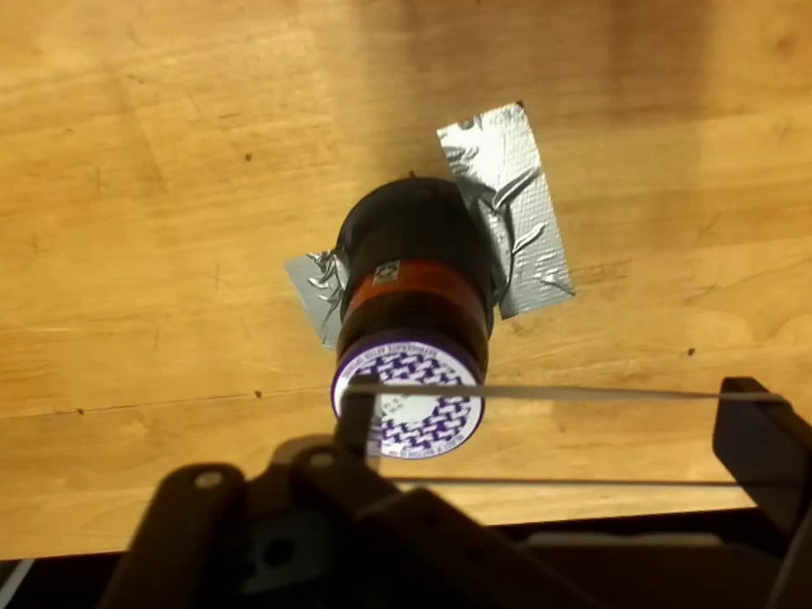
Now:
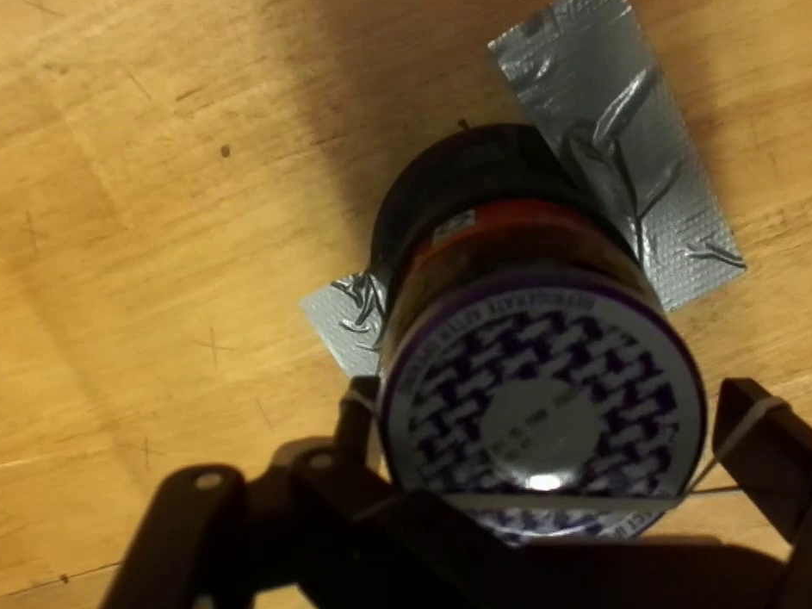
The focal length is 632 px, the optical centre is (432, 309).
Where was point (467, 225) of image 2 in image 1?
[393, 277]
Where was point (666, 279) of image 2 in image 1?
[524, 292]
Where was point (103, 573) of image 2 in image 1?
[110, 411]
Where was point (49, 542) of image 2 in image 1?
[73, 385]
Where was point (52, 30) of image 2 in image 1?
[138, 54]
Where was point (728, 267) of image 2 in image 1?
[564, 292]
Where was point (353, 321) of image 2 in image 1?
[317, 280]
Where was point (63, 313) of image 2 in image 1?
[111, 237]
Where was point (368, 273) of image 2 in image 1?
[333, 253]
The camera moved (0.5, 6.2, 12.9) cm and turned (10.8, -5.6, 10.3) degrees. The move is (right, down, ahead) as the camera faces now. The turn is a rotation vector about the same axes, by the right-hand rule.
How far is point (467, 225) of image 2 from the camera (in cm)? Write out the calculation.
In image 1: (393, 277)
Lens distortion: small
With the camera's turn undone = (393, 277) rotated by (-10.8, 5.6, -10.3) degrees = (460, 398)
Disparity in y = 398 - 225 = 173 px
Pixels from centre = 398 - 309 = 89 px
Depth = (focal length * move down - pixels from centre * move ahead) / disparity = (632 * 6.2 - 89 * 12.9) / 173 = (3918.4 - 1148.1) / 173 = 2770.3 / 173 = 16.0 cm
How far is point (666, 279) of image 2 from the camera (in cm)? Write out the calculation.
In image 1: (524, 292)
Lens distortion: small
With the camera's turn undone = (524, 292) rotated by (-10.8, 5.6, -10.3) degrees = (596, 390)
Disparity in y = 390 - 279 = 111 px
Pixels from centre = 390 - 309 = 81 px
Depth = (focal length * move down - pixels from centre * move ahead) / disparity = (632 * 6.2 - 81 * 12.9) / 111 = (3918.4 - 1044.9) / 111 = 2873.5 / 111 = 25.9 cm
